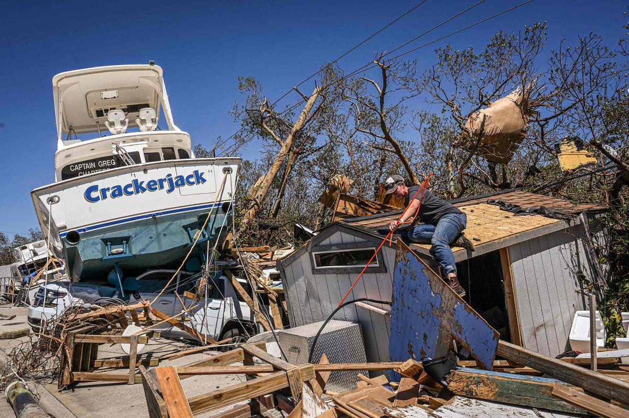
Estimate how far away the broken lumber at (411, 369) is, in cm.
406.6
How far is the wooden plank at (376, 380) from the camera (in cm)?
457.4
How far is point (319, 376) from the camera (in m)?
3.969
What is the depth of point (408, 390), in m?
3.965
